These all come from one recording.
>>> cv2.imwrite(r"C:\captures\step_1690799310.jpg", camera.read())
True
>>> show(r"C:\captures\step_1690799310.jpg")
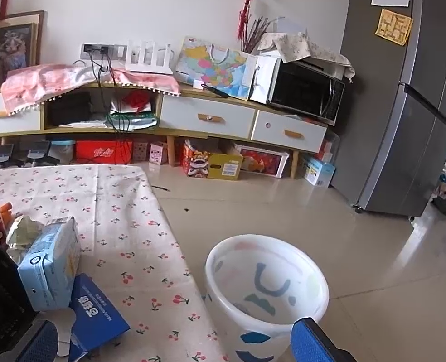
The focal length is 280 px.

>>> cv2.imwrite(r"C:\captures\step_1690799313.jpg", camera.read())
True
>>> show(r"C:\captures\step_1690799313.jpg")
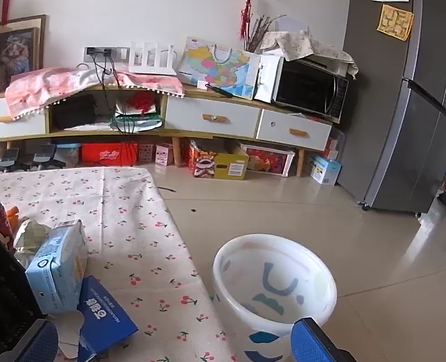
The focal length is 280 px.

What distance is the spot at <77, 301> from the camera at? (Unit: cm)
20.6 cm

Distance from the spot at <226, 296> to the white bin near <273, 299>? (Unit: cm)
20.9 cm

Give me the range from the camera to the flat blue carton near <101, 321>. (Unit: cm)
20.5 cm

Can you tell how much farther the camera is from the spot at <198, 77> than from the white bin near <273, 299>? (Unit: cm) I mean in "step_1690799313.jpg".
93.8 cm

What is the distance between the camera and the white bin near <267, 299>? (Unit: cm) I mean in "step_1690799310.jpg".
48.2 cm

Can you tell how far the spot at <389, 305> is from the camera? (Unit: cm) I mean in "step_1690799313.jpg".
80.4 cm

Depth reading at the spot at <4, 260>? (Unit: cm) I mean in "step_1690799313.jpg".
19.0 cm

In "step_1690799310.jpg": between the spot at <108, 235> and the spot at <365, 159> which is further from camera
The spot at <365, 159>

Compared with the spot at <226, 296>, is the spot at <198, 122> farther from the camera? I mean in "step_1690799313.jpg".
Yep

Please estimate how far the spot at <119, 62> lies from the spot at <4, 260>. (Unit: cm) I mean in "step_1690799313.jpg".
131.4 cm

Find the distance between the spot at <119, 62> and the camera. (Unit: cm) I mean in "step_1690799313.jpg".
126.8 cm

